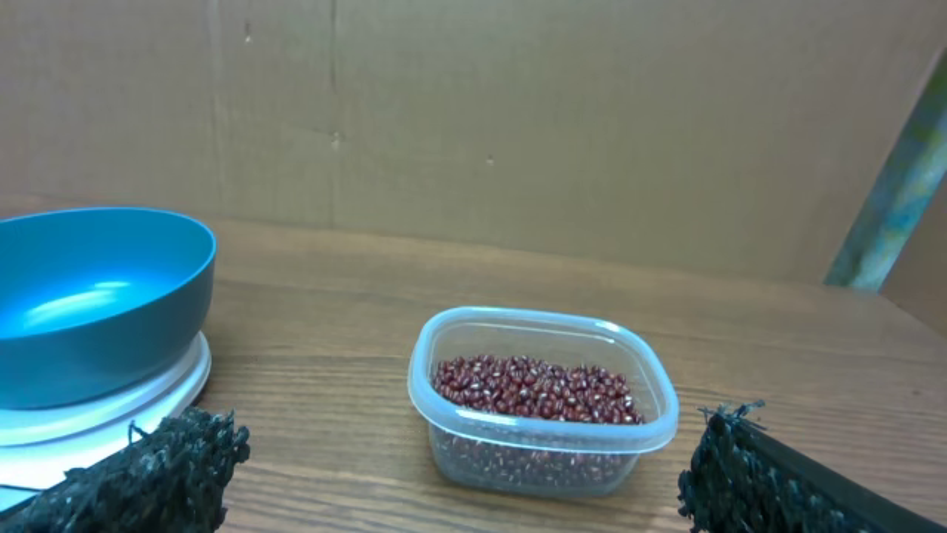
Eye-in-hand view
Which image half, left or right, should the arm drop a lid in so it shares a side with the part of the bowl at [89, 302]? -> Left.
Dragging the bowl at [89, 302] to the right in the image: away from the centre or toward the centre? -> Toward the centre.
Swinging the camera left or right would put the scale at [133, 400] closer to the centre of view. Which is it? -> Left.
